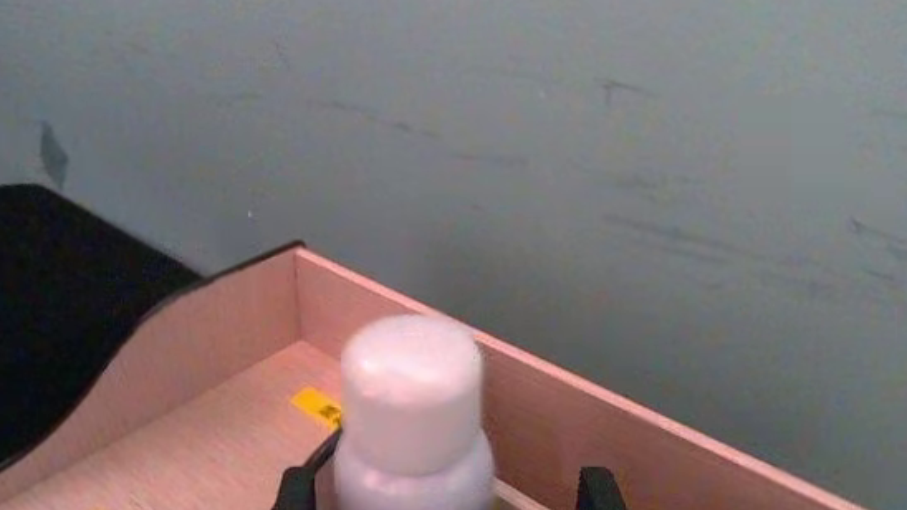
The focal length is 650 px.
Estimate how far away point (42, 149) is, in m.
0.710
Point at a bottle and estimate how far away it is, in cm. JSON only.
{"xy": [414, 462], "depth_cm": 15.9}
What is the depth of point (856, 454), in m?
0.278
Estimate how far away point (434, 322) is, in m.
0.172
